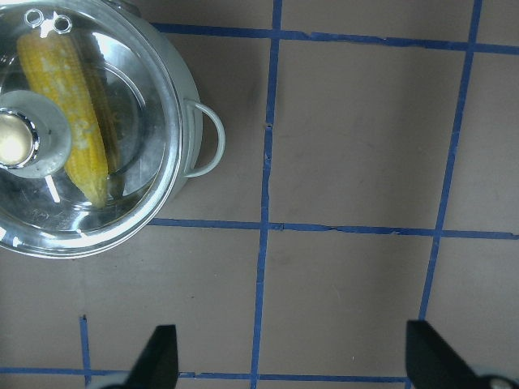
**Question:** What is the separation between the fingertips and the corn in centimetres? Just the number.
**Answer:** 32.1

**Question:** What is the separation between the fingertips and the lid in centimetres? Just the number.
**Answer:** 31.7

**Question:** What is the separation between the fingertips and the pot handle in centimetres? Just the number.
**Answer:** 34.1

